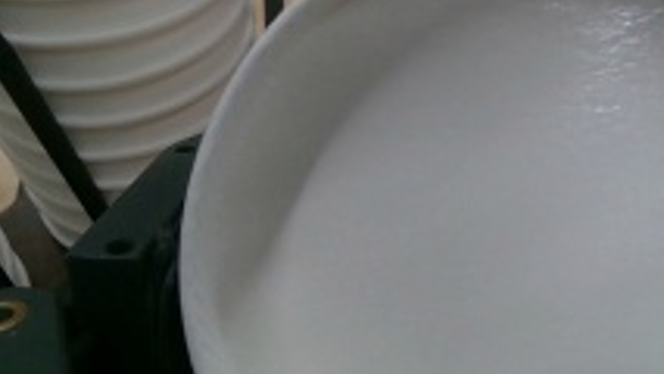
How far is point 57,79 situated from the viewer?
178 millimetres

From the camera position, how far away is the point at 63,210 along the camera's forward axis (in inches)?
9.04

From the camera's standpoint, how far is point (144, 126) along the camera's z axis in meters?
0.20

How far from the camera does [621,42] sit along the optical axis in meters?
0.07

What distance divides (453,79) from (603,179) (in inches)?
0.74

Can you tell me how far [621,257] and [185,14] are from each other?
0.457 feet

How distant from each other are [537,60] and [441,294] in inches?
1.06

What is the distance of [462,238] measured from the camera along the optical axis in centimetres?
7.2

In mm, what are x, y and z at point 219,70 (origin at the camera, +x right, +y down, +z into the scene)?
(-32, -34, 201)

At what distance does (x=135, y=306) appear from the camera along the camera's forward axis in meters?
0.08

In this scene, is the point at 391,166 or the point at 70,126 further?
the point at 70,126

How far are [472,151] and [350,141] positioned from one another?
0.044ft

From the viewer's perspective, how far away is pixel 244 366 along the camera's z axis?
0.08 meters

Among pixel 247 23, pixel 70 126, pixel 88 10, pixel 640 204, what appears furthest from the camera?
pixel 247 23

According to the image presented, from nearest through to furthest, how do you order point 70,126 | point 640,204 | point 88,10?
point 640,204, point 88,10, point 70,126

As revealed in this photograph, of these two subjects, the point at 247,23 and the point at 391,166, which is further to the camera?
the point at 247,23

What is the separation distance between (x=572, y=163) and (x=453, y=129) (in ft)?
0.04

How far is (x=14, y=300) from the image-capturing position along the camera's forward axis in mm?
76

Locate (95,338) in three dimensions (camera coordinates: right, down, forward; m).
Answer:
(-0.025, 0.016, 0.077)

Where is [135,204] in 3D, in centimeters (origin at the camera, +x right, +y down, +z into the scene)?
(-2.4, 0.2, 8.6)

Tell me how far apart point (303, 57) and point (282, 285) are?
0.03m

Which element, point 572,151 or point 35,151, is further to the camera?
point 35,151

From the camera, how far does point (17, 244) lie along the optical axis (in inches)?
10.18
